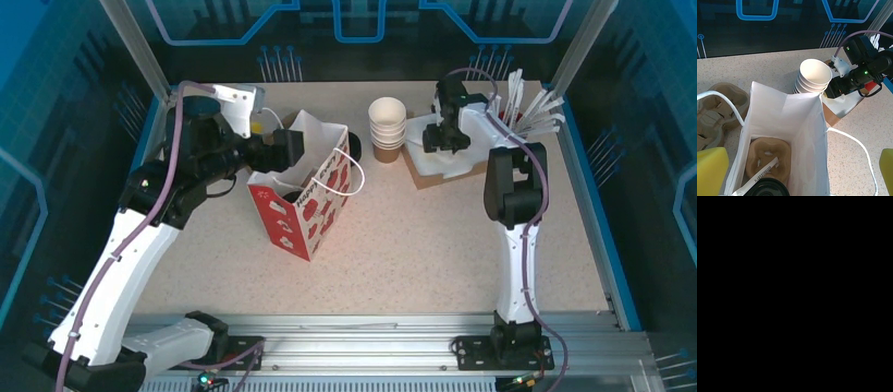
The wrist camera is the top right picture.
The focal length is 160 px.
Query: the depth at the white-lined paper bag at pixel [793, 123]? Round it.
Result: 32 centimeters
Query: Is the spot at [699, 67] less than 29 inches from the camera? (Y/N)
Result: Y
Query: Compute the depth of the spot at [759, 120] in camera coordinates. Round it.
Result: 33 centimeters
